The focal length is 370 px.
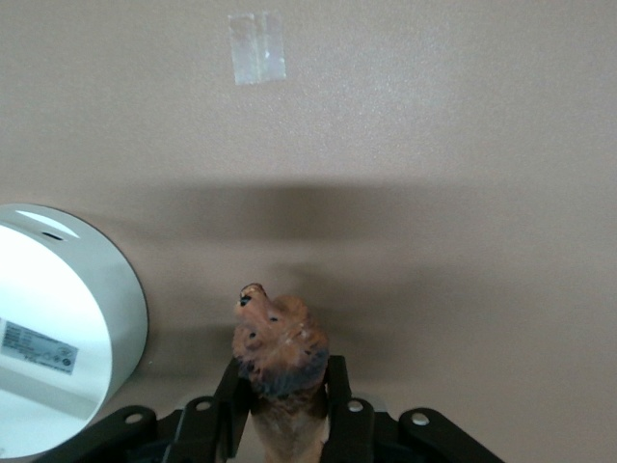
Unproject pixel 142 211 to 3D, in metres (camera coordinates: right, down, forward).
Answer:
(-0.085, -0.012, 0.187)

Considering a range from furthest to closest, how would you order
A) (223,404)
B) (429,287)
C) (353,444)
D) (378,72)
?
(429,287), (378,72), (223,404), (353,444)

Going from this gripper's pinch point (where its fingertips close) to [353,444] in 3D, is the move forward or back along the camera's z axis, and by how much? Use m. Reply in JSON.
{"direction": "back", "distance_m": 0.073}

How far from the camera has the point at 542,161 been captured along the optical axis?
0.590ft

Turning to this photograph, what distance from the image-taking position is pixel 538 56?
6.66 inches

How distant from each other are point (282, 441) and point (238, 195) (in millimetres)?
111

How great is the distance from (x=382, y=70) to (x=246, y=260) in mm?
113

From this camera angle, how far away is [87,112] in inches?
6.94

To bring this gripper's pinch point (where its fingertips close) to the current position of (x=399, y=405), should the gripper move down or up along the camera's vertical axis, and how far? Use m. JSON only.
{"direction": "down", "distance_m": 0.034}

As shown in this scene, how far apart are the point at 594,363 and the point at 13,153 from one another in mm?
321

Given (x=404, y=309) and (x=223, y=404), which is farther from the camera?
(x=404, y=309)

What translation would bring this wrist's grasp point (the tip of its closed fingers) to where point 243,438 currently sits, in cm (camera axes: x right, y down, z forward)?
(-2.9, 5.6, 5.3)

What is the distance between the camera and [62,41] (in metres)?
0.17

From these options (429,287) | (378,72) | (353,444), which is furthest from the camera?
(429,287)

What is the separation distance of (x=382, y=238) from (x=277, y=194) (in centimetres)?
5.7

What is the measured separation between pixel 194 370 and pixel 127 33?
0.567 ft

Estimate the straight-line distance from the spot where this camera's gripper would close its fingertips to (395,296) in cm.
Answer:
7.0

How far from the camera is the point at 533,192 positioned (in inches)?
7.21

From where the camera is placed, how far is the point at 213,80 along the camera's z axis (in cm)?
17.3

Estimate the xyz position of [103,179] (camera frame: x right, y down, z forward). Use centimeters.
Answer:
(-10.3, -2.8, 18.3)

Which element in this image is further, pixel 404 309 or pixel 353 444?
pixel 404 309

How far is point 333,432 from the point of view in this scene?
0.321ft

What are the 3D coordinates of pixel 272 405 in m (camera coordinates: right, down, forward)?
(-0.015, 0.065, 0.141)

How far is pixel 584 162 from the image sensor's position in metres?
0.18

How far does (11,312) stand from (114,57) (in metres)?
0.12

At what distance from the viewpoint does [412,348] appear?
203mm

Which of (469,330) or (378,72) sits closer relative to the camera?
(378,72)
